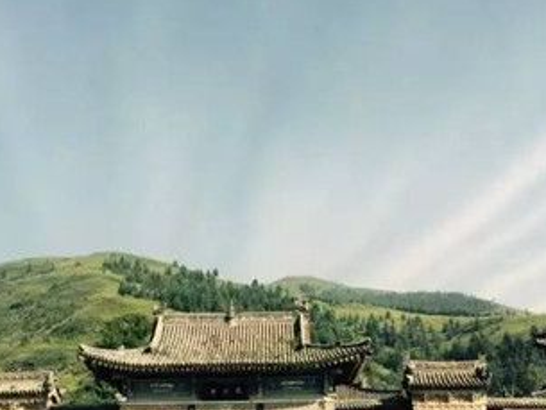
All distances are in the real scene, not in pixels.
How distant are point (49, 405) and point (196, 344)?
6911mm

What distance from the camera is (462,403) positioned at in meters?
31.8

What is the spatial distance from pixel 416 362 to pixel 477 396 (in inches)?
114

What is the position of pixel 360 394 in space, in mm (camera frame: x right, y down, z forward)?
(3820, 8362, 33474)

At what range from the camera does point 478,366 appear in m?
32.4

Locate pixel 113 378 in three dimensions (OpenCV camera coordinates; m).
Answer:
(-6.93, 7.56, 32.57)

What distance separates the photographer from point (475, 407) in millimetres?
31736

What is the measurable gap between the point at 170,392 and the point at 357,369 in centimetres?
818

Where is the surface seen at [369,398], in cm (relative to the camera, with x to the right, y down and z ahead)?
(410, 829, 3258)

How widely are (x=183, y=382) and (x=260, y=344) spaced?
3894 mm

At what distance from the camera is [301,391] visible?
32443 mm

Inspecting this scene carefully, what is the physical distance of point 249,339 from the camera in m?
34.7

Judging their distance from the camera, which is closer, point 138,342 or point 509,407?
point 509,407

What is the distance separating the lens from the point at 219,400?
32449 millimetres

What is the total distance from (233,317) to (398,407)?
346 inches

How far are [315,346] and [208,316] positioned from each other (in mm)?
5838

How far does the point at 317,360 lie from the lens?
3173 centimetres

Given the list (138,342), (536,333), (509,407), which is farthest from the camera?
(138,342)

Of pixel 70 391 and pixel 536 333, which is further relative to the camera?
pixel 70 391

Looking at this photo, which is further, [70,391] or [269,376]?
[70,391]

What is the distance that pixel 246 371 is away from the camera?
3195 centimetres

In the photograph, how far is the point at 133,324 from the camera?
235ft

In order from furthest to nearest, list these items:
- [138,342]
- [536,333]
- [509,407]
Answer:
[138,342] → [536,333] → [509,407]
